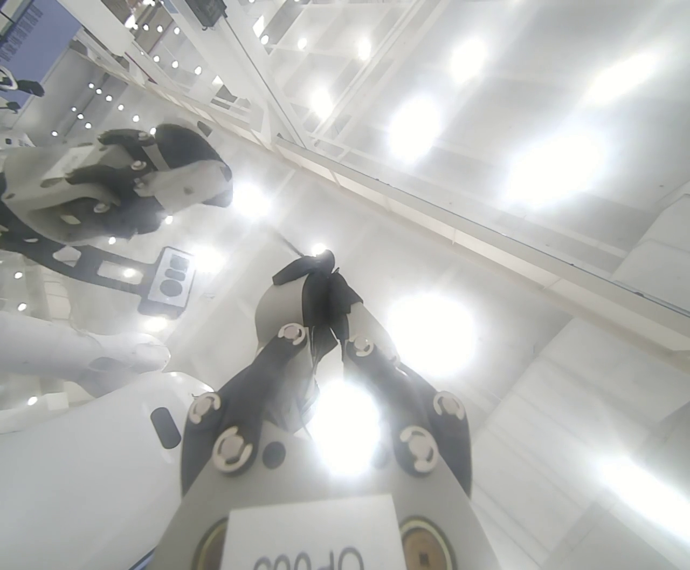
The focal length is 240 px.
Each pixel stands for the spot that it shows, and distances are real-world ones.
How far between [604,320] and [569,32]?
3.294 metres

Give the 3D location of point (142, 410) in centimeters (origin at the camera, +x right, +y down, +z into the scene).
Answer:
(-28.6, 19.2, 36.3)

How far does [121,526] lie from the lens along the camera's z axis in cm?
27.1

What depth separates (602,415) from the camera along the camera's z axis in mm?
1855

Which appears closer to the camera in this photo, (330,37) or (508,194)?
(508,194)

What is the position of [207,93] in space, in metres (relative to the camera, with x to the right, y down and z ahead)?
(-2.634, -3.997, 5.077)

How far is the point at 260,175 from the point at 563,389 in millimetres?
5296

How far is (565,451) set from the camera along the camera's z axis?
187.8 centimetres

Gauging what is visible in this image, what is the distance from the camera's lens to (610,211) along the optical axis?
7.293ft

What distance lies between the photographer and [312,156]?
3136 mm

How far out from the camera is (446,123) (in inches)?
120.63

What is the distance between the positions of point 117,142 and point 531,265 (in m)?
2.380

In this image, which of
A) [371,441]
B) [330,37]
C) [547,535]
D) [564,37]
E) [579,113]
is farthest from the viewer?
[330,37]

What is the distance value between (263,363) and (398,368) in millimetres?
49

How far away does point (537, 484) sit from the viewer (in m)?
1.934

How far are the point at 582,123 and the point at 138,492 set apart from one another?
3680 millimetres

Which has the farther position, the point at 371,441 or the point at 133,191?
the point at 133,191

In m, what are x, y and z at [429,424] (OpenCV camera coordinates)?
(0.030, 0.043, 0.073)

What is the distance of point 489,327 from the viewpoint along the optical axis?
101.72 inches

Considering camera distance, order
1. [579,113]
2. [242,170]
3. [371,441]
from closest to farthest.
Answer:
[371,441] < [579,113] < [242,170]

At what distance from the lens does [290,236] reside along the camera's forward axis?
4146 mm

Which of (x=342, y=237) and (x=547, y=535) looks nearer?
(x=547, y=535)

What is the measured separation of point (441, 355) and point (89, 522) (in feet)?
8.984
